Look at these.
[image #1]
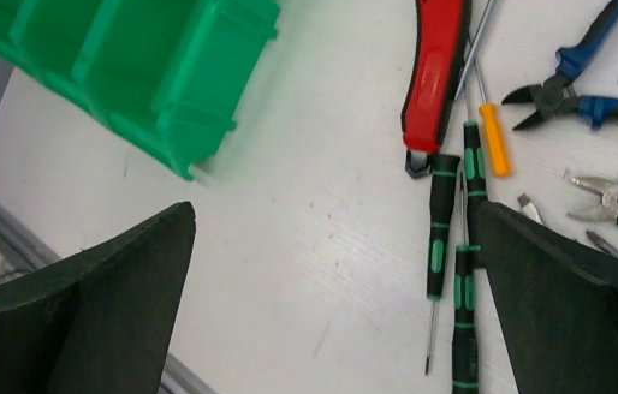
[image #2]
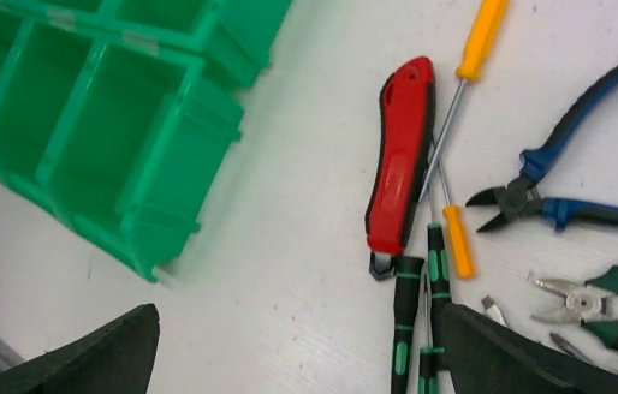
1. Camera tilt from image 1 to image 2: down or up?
up
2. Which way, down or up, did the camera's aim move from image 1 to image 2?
up
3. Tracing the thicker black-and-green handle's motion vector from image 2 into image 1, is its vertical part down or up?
up
